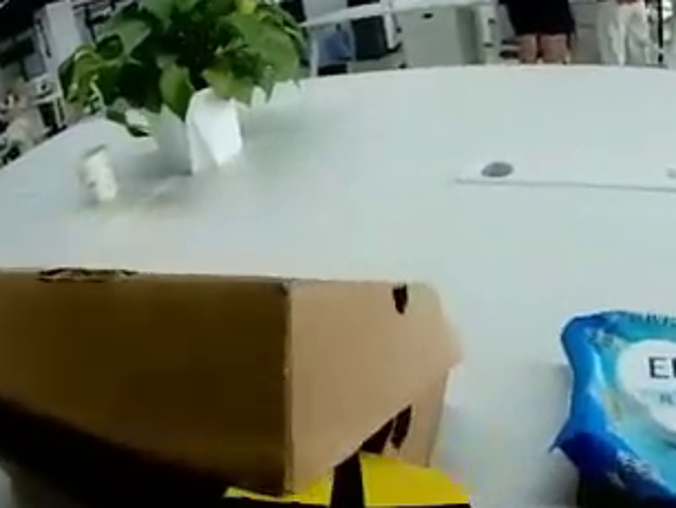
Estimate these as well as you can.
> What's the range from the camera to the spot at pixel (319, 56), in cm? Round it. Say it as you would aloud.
three hundred eighty-six centimetres
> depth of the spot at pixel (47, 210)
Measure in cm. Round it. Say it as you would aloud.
seventy-six centimetres
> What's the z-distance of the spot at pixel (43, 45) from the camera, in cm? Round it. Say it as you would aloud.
four hundred ninety-six centimetres
